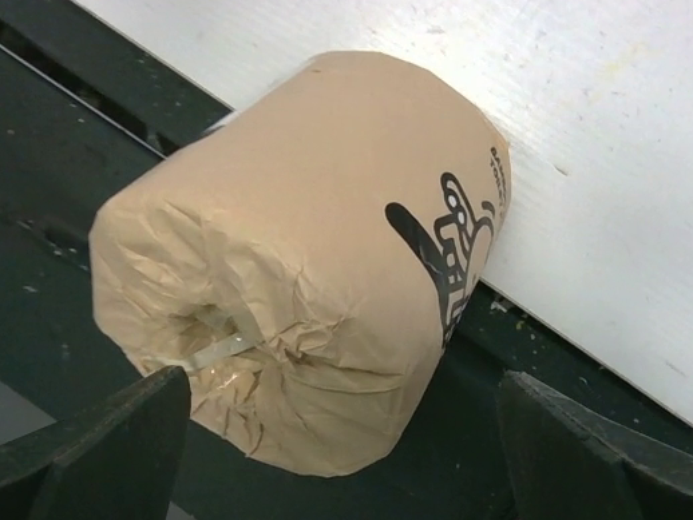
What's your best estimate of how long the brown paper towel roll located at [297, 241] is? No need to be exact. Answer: 14 cm end to end.
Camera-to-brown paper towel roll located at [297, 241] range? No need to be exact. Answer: Approximately 13 cm.
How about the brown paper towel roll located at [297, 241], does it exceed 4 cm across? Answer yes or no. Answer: Yes.
